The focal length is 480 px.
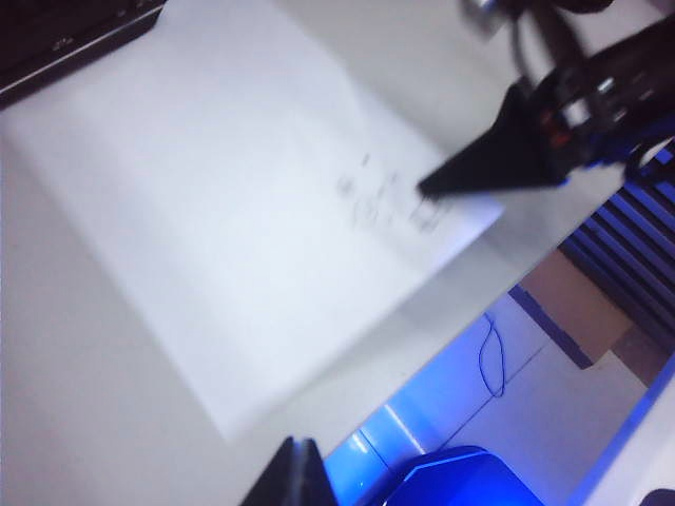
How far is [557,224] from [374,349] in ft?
0.576

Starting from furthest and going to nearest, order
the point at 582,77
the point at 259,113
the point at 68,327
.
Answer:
the point at 259,113 > the point at 68,327 > the point at 582,77

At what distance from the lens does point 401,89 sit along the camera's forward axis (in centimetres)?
39.8

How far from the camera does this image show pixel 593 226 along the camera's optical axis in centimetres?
103.6

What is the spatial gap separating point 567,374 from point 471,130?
0.881 m

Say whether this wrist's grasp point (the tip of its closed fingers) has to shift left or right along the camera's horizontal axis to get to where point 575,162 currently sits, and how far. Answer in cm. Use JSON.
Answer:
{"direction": "right", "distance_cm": 12.7}

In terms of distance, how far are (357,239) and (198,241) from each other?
0.103 meters

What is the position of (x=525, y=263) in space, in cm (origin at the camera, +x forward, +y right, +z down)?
(33.9, 12.7, 0.6)

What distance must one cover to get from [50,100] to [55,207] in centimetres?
8.8

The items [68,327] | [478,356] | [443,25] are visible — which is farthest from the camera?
[478,356]

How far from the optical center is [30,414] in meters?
0.245

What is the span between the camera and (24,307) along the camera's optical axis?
10.60 inches

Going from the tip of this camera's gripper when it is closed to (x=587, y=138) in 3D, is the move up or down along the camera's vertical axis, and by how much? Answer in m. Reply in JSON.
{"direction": "up", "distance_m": 0.097}

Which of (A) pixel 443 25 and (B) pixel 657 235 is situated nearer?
(A) pixel 443 25

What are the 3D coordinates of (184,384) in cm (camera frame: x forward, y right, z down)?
(26.5, -8.9, 7.2)

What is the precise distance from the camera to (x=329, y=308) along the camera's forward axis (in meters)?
0.299

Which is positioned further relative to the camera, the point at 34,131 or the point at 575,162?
the point at 34,131

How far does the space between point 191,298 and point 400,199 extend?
0.159m

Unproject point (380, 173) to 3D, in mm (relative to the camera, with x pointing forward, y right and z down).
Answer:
(354, 25, -60)

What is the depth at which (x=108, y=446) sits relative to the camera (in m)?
0.245

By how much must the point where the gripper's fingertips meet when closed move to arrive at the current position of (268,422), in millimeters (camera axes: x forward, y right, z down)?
(168, -34, 54)

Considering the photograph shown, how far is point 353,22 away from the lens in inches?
16.70

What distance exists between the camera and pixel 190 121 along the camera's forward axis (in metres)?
0.346

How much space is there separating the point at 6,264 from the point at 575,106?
0.324m

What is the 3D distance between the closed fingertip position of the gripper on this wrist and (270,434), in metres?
0.179

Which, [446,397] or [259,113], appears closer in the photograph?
[259,113]

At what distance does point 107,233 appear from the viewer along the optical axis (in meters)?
0.297
